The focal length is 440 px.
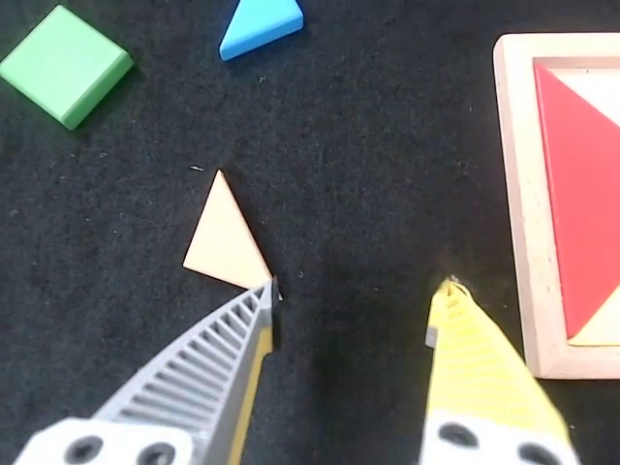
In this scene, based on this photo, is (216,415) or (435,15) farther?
(435,15)

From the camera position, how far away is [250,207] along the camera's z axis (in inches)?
6.13

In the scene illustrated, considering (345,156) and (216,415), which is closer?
(216,415)

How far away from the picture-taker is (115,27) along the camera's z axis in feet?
0.563

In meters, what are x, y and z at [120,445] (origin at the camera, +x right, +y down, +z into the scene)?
(-0.028, 0.035, 0.070)

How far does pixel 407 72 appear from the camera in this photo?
0.541 ft

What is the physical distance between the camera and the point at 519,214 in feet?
0.486

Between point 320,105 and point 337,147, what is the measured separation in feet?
0.059

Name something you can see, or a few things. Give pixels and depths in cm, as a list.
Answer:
- green square [67,63]: 15.9 cm
- light blue triangle [260,23]: 16.5 cm
- pale yellow triangle [225,243]: 14.5 cm

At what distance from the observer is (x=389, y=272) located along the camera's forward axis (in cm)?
15.0

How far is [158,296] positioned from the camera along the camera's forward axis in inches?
5.90

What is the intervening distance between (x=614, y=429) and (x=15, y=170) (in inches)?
8.66

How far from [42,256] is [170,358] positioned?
0.087 m

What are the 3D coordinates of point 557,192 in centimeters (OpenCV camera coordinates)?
(8.6, -1.1, 14.7)

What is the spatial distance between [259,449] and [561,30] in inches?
7.24

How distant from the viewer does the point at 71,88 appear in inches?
6.19

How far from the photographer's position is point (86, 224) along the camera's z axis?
15.6cm

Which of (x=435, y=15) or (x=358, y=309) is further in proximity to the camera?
(x=435, y=15)
